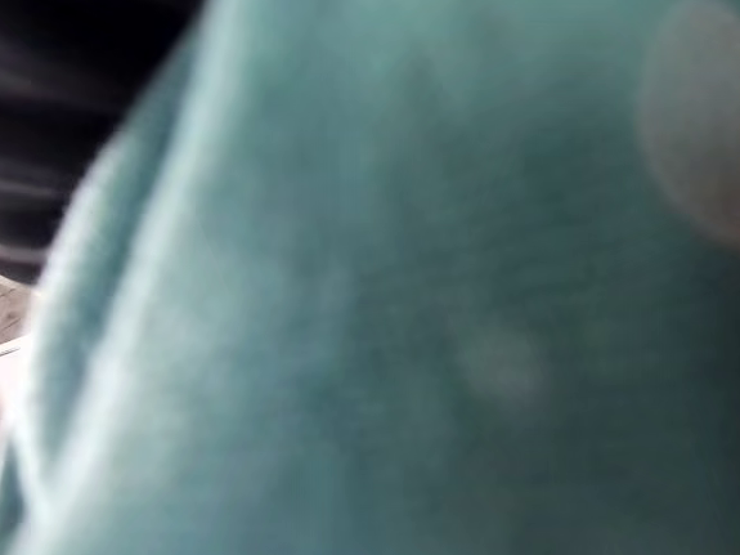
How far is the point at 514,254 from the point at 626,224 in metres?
0.011

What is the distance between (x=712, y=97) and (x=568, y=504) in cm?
4.1

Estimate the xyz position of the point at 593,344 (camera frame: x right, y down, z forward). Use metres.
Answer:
(0.021, 0.006, 0.039)

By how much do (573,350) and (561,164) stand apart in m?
0.019

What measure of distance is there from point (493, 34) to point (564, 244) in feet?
0.075

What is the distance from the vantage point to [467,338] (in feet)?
0.132

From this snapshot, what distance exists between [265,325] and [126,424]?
0.059ft

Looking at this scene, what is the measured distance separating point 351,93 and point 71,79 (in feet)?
0.105

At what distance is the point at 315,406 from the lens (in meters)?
0.040

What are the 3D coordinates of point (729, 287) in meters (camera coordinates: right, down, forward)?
(0.033, 0.001, 0.038)

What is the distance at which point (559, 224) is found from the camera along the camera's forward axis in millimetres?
40

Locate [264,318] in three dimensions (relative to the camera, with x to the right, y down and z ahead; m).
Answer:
(-0.012, 0.005, 0.042)

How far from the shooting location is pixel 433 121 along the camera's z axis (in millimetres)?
42

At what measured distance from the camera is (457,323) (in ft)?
0.133

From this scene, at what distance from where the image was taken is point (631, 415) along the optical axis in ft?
0.122

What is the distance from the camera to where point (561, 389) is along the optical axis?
0.038 m

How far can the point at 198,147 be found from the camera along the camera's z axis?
1.89 inches

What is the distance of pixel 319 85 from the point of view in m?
0.043
